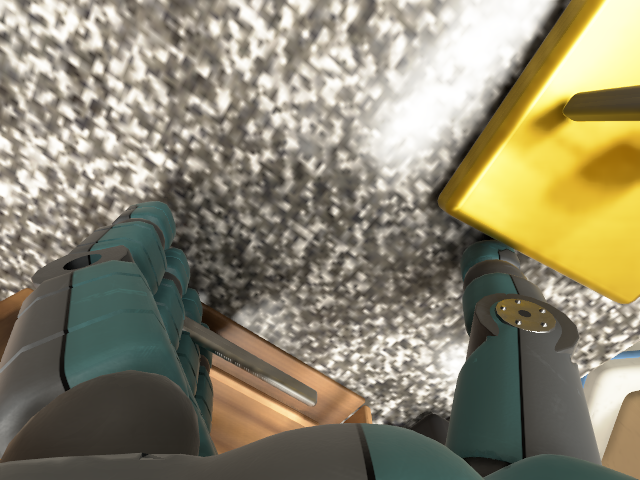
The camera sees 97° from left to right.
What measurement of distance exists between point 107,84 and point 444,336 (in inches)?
10.04

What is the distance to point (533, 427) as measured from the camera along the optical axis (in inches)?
2.73

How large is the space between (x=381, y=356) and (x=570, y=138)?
0.559 feet

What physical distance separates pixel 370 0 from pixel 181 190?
0.453ft

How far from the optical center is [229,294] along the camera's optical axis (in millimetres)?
195

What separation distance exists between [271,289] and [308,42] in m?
0.143

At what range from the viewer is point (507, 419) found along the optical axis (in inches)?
2.84

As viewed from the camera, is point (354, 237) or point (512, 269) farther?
point (354, 237)

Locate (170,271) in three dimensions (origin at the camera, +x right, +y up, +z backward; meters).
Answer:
(-0.077, -0.016, -0.147)

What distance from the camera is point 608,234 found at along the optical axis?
14.8 centimetres

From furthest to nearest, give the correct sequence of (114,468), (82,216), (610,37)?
(82,216)
(610,37)
(114,468)

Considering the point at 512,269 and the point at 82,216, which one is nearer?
the point at 512,269

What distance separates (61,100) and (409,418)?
0.318 m

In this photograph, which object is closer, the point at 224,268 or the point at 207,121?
the point at 207,121

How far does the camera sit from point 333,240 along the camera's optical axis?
0.178 metres

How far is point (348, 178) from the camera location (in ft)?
0.534

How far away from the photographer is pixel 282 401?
0.750ft

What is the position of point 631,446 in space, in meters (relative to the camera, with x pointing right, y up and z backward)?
(0.449, -0.298, -0.411)

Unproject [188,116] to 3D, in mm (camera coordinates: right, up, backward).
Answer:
(-71, 66, -153)

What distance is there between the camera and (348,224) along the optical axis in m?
0.173

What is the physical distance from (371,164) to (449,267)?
8.4 centimetres

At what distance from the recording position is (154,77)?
146 millimetres

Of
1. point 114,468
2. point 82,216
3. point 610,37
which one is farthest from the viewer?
point 82,216
